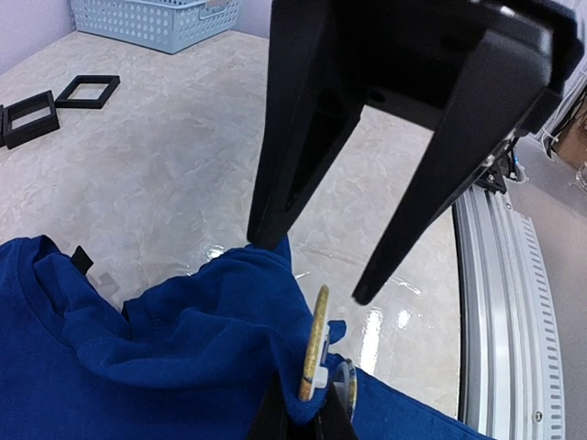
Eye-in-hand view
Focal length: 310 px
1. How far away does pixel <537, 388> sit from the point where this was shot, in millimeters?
213
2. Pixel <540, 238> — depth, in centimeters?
34.9
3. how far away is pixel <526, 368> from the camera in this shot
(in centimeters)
22.5
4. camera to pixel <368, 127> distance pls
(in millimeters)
406
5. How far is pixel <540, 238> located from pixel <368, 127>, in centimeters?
28.8
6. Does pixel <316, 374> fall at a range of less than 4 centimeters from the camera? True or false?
false
